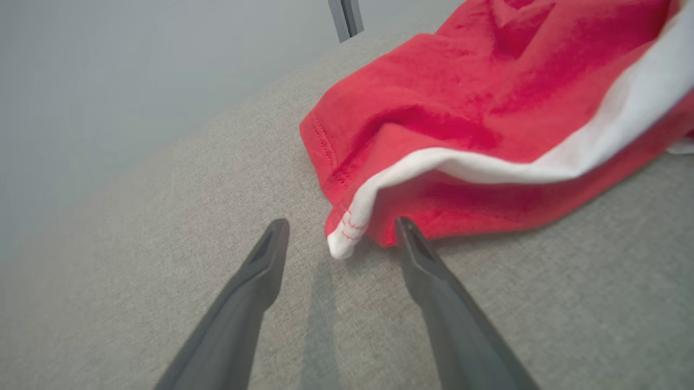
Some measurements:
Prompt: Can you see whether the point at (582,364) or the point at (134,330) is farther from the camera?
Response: point at (134,330)

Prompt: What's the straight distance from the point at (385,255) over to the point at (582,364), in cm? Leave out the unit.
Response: 7.8

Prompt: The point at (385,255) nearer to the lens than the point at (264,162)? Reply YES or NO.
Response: YES

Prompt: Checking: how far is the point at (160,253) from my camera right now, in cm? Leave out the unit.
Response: 17.0

